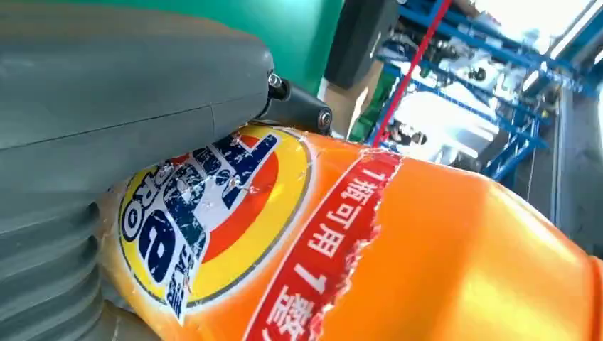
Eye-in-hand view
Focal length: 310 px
- Guess how far the spot at x=365, y=22 is from the lens. (in m)
- Approximately 0.823 m.
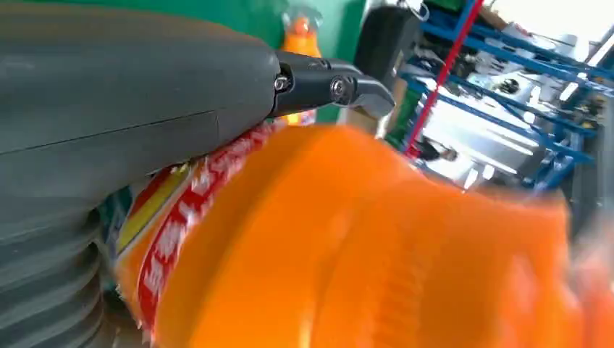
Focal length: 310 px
- Guess how far the spot at x=526, y=50 is from the lens. (in m)
- Approximately 2.409 m.
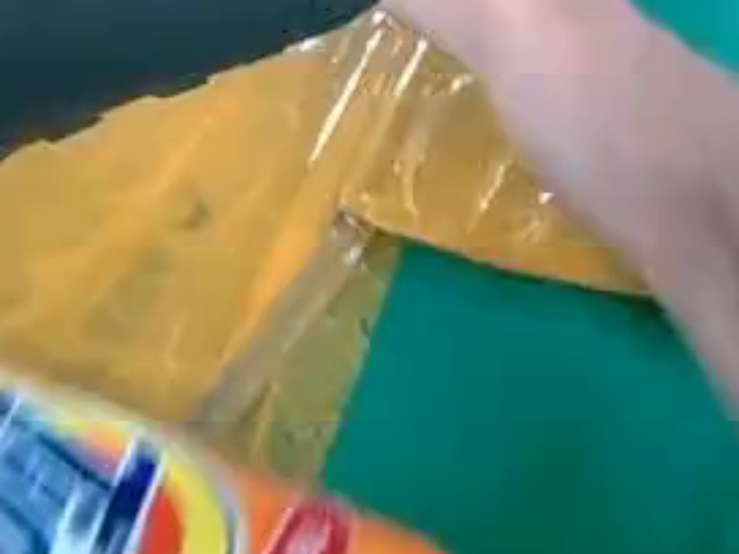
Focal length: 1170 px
- Guess how far the spot at x=28, y=297 is from the lens. (in m)
- Approximately 0.369 m.
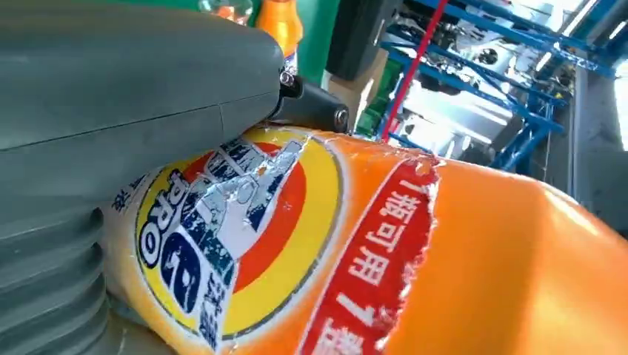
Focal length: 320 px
- Guess how far the spot at x=362, y=32 is from the lens. (in m)
- Approximately 0.844 m.
